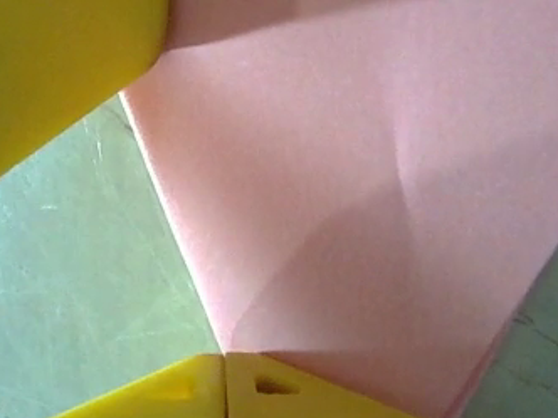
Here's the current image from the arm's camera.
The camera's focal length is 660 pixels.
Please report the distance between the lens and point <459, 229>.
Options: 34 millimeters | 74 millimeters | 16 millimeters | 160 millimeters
74 millimeters
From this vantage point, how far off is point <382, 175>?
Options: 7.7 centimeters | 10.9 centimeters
7.7 centimeters
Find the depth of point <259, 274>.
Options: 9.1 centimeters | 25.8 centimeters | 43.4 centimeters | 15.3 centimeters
9.1 centimeters
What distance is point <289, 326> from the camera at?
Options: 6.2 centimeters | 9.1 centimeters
9.1 centimeters
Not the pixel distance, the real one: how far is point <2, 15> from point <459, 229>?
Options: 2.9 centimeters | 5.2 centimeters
5.2 centimeters
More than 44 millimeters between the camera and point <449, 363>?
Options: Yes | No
Yes
